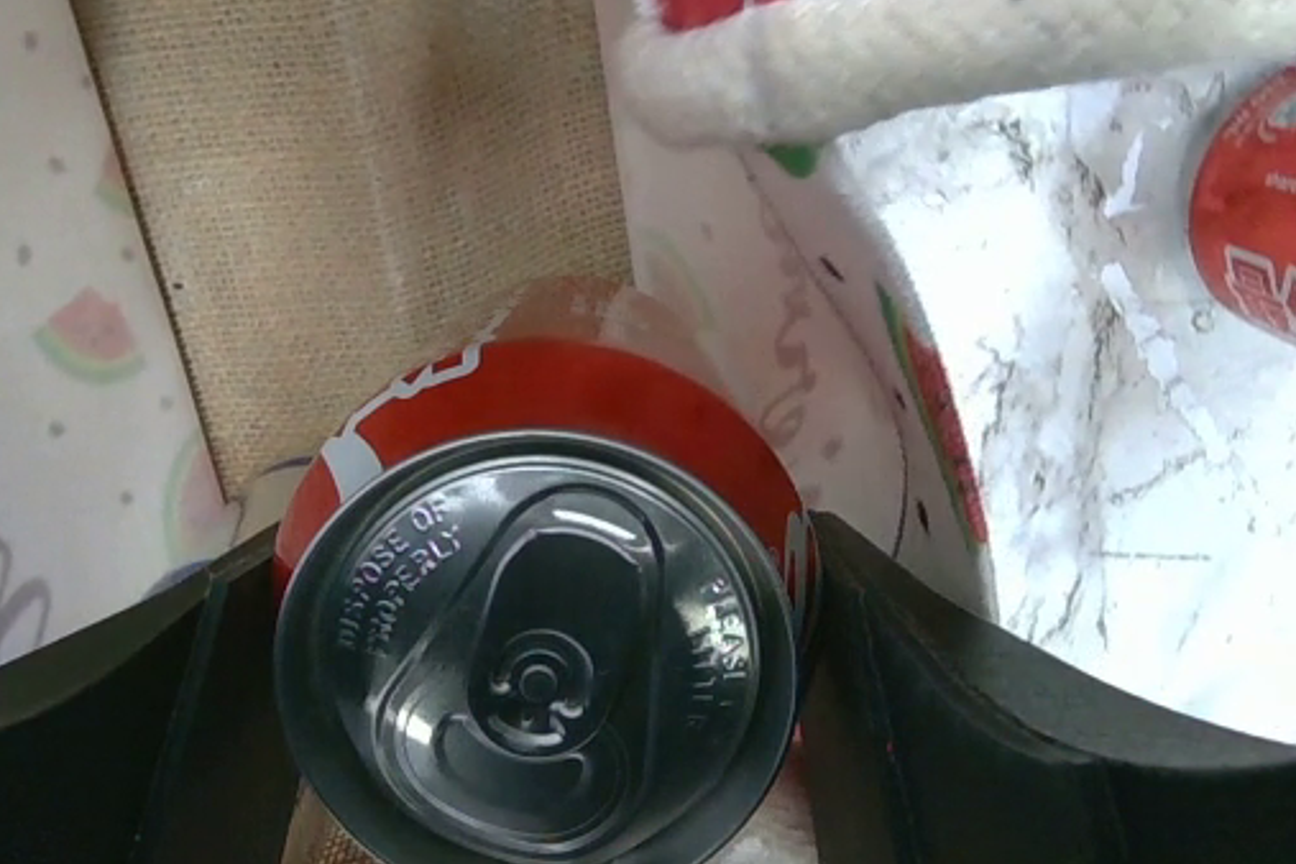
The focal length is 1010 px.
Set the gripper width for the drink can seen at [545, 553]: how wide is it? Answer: Approximately 0.062 m.
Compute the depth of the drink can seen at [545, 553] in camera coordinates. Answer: Approximately 0.100 m.
